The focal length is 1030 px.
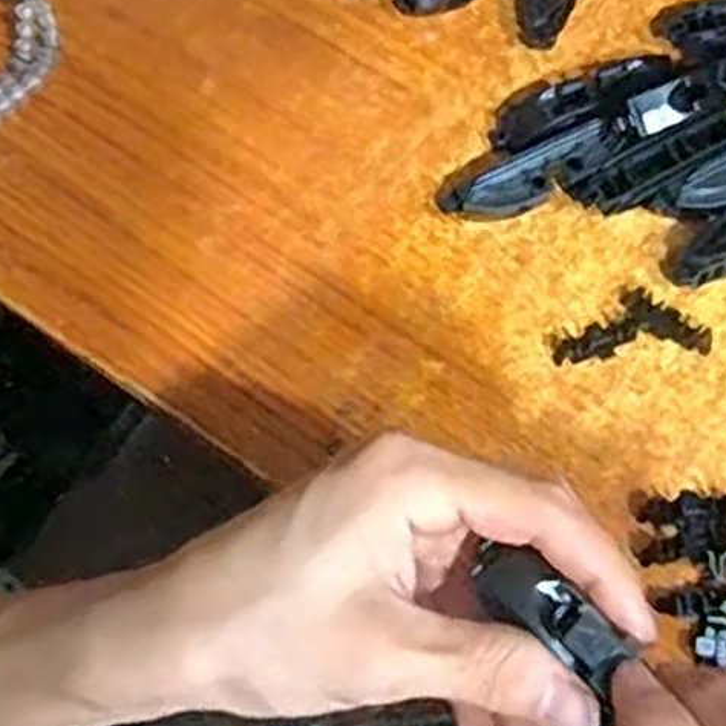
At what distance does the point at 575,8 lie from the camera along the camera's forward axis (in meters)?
0.412

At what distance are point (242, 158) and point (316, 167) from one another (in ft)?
0.099

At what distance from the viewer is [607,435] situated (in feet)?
1.176

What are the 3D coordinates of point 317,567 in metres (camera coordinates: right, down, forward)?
(-0.009, 0.046, 0.245)

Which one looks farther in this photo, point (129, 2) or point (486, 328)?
point (129, 2)

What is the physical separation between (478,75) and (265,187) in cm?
9.8

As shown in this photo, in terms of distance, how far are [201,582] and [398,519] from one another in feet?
0.154

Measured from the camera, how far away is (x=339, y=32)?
0.420m

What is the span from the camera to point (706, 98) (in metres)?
0.375

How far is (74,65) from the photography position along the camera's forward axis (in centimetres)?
42.0

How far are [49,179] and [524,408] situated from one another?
0.662 ft

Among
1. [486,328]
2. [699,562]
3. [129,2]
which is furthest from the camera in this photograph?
[129,2]

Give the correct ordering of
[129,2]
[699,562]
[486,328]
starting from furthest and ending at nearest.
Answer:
[129,2] > [486,328] > [699,562]

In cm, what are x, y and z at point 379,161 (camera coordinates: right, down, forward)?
(0.7, -7.9, 39.8)

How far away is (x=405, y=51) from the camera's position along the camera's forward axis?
0.415 metres

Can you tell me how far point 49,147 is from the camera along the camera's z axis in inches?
16.21

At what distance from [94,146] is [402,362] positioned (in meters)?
0.150

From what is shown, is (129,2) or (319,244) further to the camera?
(129,2)

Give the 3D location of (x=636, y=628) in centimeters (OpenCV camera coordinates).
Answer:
(6.6, 6.3, 24.7)

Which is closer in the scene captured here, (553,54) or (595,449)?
(595,449)

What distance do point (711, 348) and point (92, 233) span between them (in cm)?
23.6

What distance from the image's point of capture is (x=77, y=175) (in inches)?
16.05

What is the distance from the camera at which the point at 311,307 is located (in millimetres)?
383
